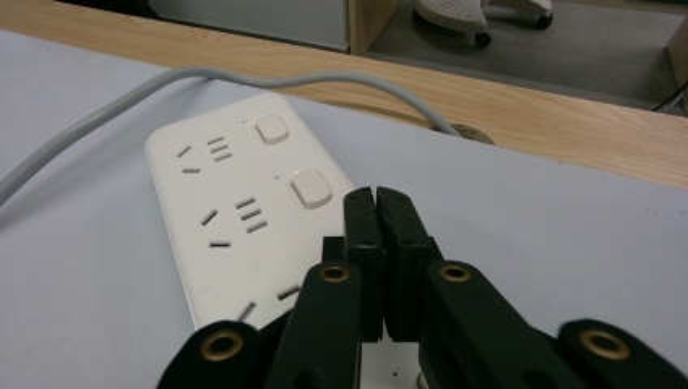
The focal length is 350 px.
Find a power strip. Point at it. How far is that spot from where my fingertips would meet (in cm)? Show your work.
Where the fingertips would meet: at (371, 214), depth ≈ 11.2 cm
Power strip: at (252, 182), depth ≈ 14.2 cm
Ahead = object depth − fingertip depth = 14.2 − 11.2 = 3.0 cm
Right of the fingertips ≈ -4.5 cm
Down from the fingertips ≈ -1.1 cm
Straight-line distance = √(ahead² + right² + down²) = √(3.0² + (-4.5)² + (-1.1)²) = 5.5 cm
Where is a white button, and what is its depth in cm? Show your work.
Position in the image: (309, 183)
Opposite edges: (298, 196), (324, 179)
Size in pixels = √((324 − 298)² + (196 − 179)²) = 31 px
Real size ≈ 1.2 cm
Distance from the camera = focal length × real size ÷ size in pixels = 350 × 1.2 ÷ 31 = 13.5 cm
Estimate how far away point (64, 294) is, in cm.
14.5
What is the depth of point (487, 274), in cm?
14.5
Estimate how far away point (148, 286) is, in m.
0.15
